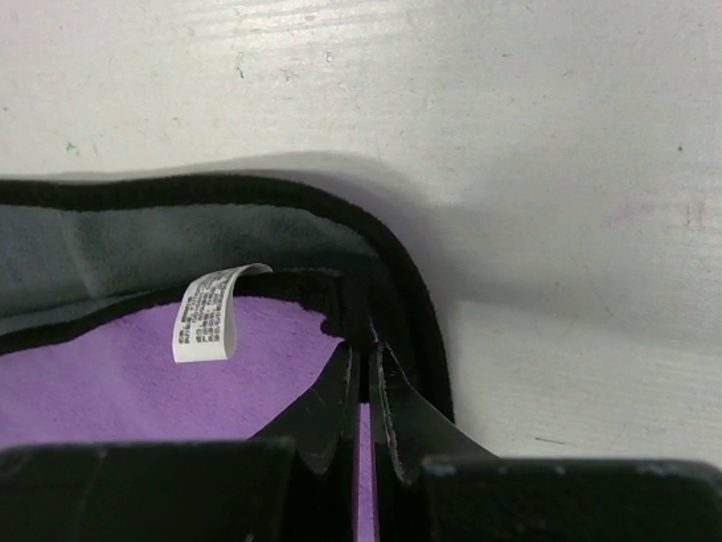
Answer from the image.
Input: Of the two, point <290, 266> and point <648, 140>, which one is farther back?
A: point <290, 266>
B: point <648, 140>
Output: A: point <290, 266>
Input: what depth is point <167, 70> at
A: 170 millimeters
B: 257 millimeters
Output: A: 170 millimeters
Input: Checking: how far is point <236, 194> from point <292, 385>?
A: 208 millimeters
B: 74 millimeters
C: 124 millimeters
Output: B: 74 millimeters
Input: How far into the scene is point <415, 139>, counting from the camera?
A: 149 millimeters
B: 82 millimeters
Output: A: 149 millimeters
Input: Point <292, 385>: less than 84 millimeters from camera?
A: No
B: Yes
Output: A: No
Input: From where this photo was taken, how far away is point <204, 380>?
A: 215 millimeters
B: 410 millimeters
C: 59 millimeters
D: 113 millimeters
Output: A: 215 millimeters
